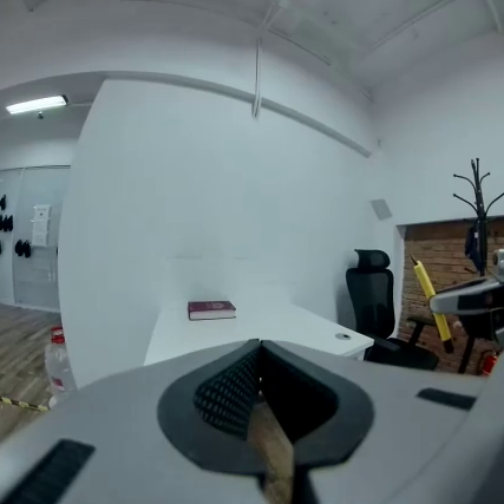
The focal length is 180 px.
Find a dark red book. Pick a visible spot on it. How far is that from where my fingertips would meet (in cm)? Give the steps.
Where the fingertips would meet: pixel (271, 334), depth ~ 11.0 cm
Dark red book: pixel (211, 309), depth ~ 82.6 cm
Ahead = object depth - fingertip depth = 82.6 - 11.0 = 71.6 cm
Right of the fingertips ~ -23.7 cm
Down from the fingertips ~ 22.6 cm
Distance = sqrt(ahead**2 + right**2 + down**2) = sqrt(71.6**2 + (-23.7)**2 + 22.6**2) = 78.7 cm
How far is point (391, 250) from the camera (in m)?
1.49
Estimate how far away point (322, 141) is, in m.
1.32
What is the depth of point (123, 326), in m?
0.76
